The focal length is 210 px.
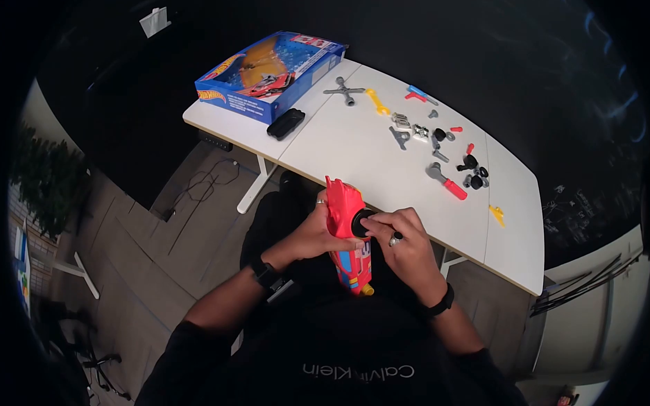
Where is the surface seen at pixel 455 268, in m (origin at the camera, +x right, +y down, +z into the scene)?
(0.831, 0.414, 1.129)

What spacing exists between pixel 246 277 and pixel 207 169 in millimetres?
1195

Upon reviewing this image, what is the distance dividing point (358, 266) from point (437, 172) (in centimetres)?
34.4

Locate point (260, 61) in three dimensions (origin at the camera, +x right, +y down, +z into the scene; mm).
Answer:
(-243, -523, 633)

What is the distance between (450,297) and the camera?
0.282 m

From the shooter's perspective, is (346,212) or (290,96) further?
(290,96)

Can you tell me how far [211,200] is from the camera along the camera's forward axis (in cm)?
118.3

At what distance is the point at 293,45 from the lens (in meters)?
0.748

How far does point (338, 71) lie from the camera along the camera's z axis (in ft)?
2.250

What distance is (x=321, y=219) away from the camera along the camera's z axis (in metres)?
0.369

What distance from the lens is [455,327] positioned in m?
0.270

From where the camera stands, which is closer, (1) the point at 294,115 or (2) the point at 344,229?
(2) the point at 344,229

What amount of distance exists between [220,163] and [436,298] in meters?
1.427

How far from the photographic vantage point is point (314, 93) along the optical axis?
607 millimetres

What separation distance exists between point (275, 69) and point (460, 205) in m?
0.737

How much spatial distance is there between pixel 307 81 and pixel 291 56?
23.9 cm

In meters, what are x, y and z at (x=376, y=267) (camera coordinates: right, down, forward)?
(0.097, 0.122, 0.385)

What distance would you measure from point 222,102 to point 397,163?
53.7cm

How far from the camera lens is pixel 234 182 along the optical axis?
1.253m

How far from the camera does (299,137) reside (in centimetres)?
52.8

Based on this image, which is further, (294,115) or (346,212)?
(294,115)
